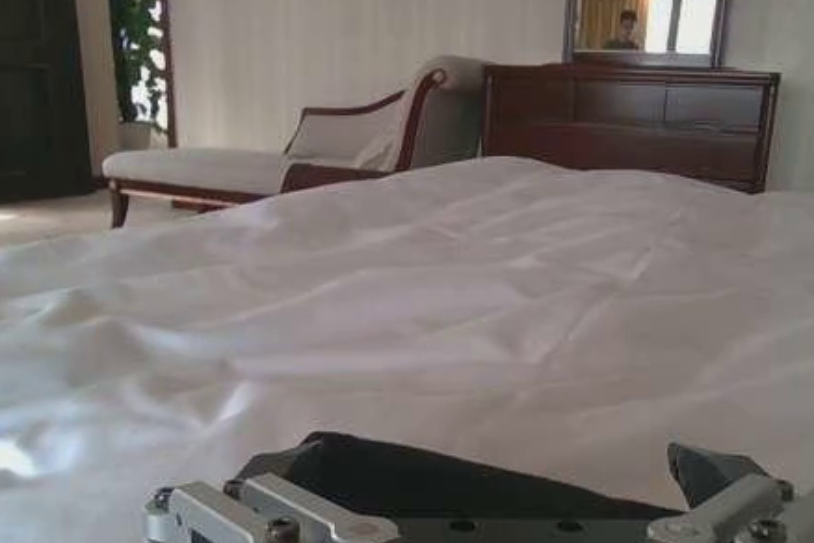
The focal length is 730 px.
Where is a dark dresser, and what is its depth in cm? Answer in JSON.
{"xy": [701, 125], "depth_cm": 277.3}
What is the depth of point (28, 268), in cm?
53.9
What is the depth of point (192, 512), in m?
0.146
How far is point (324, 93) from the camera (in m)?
3.871
